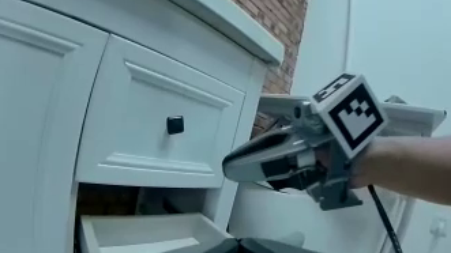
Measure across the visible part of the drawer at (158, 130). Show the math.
Actual span ≈ 21.8 cm
Edge pixels: (144, 185), (177, 63)
Span in pixels = sqrt((177 - 144)^2 + (185 - 63)^2) = 126 px
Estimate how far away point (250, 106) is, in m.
0.462
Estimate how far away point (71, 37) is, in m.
0.227
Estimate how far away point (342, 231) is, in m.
0.581
